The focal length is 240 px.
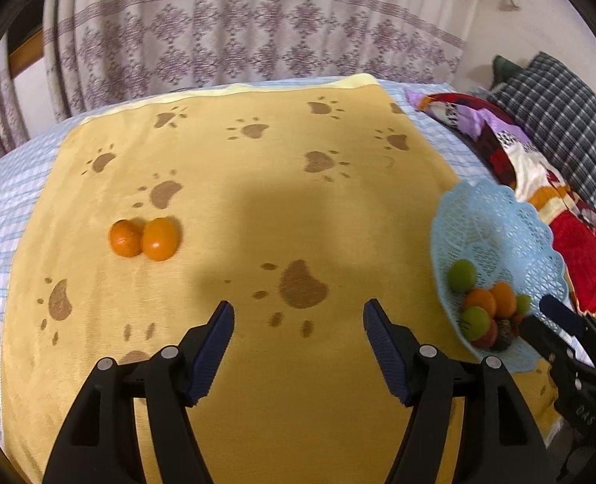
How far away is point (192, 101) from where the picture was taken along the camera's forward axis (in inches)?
13.37

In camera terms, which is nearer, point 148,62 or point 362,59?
point 148,62

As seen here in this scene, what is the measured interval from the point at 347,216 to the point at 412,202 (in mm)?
94

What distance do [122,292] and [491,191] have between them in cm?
40.7

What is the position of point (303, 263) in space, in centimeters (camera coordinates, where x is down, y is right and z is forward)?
(1.9, 0.5, 21.2)

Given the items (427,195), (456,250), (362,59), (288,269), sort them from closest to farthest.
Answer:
(288,269), (456,250), (427,195), (362,59)

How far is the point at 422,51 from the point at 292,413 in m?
1.21

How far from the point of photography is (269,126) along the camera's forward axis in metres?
0.33

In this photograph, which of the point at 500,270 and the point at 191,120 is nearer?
the point at 500,270

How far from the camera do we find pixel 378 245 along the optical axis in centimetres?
22.8

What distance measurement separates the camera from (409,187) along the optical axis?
281mm

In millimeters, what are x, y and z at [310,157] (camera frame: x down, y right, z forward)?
(-106, 16, 292)

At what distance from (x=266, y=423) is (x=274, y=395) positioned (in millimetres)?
23

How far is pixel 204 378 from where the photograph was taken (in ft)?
0.24

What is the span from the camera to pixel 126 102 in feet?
1.16

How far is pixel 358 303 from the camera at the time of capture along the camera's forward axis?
194 mm

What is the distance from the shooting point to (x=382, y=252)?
8.82 inches

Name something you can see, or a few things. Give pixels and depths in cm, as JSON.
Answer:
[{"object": "basket", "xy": [493, 226], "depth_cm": 23.1}, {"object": "patterned curtain", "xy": [243, 46], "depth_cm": 55.2}, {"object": "yellow paw-print towel", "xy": [261, 217], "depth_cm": 23.5}]
